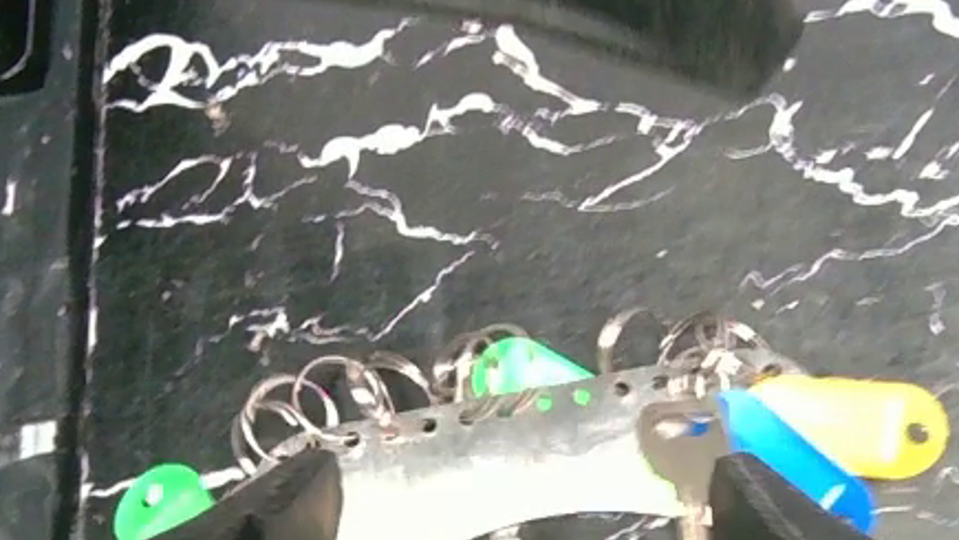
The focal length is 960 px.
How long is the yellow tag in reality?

I'd put the yellow tag at 3.9 centimetres.

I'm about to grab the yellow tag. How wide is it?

About 2.2 centimetres across.

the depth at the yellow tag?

It's about 22.8 centimetres away.

